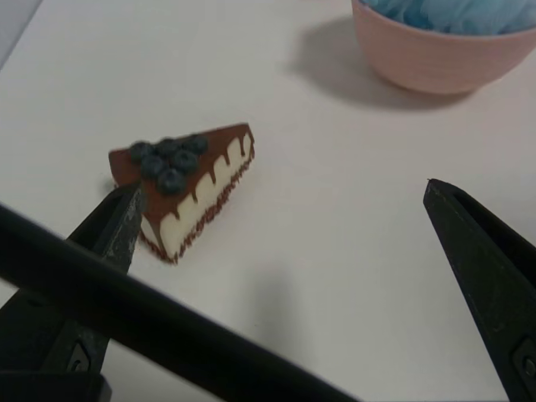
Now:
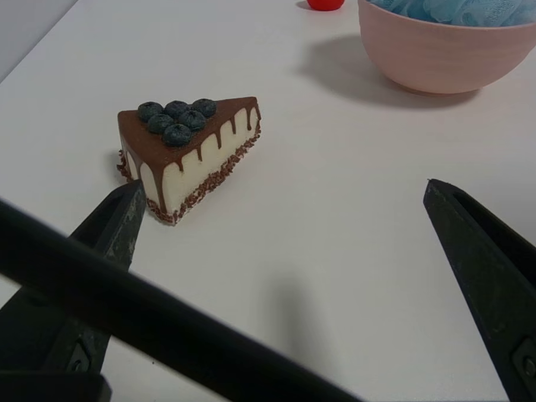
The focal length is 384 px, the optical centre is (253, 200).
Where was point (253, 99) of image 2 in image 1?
[245, 126]
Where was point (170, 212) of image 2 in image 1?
[171, 254]
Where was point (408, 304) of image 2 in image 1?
[404, 342]
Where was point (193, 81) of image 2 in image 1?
[182, 86]
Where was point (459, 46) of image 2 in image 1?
[458, 55]
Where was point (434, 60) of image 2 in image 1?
[432, 67]
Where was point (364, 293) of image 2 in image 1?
[362, 332]
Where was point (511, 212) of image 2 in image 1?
hidden
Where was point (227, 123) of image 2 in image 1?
[220, 158]
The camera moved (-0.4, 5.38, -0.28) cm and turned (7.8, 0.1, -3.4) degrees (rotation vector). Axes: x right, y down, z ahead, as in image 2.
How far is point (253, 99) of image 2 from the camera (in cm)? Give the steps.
Match in image 1: (245, 126)
Lens distortion: small
Corrected for the turn = (245, 126) rotated by (-7.8, -0.1, 3.4) degrees = (247, 179)
Disparity in y = 179 − 99 = 80 px
Pixels from centre = 179 − 200 = -21 px
Depth = (focal length × move down − pixels from centre × move ahead) ÷ disparity = (384 × 5.38 − (-21) × (-0.28)) ÷ 80 = (2065.92 − 5.88) ÷ 80 = 2060.04 ÷ 80 = 25.8 cm
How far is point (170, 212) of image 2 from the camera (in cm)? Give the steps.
Match in image 1: (171, 254)
Lens distortion: small
Corrected for the turn = (171, 254) rotated by (-7.8, -0.1, 3.4) degrees = (163, 303)
Disparity in y = 303 − 212 = 91 px
Pixels from centre = 303 − 200 = 103 px
Depth = (focal length × move down − pixels from centre × move ahead) ÷ disparity = (384 × 5.38 − 103 × (-0.28)) ÷ 91 = (2065.92 − (-28.84)) ÷ 91 = 2094.76 ÷ 91 = 23.0 cm
